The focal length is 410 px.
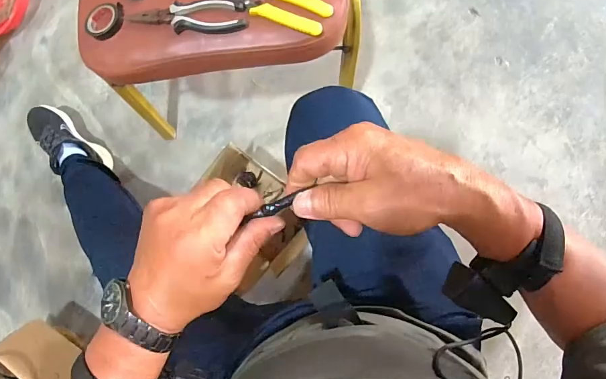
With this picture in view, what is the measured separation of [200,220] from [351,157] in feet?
0.35

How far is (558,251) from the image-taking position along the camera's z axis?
0.26m

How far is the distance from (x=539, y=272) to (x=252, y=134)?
2.459 ft

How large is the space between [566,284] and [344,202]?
0.598ft

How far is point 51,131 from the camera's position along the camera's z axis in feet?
2.67

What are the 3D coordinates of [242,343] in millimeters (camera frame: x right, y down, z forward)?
(-74, 187, 475)

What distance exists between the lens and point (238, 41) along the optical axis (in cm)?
49.9

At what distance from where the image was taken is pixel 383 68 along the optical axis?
37.29 inches

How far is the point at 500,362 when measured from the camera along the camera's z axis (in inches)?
34.34

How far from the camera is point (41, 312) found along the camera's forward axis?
88.6cm

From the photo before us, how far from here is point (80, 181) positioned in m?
0.78

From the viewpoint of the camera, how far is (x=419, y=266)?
17.80 inches

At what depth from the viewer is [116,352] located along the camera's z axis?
10.58 inches

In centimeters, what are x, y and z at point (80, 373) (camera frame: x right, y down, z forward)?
(-17.6, 13.9, 26.6)

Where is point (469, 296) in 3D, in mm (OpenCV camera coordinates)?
(134, 79, 300)
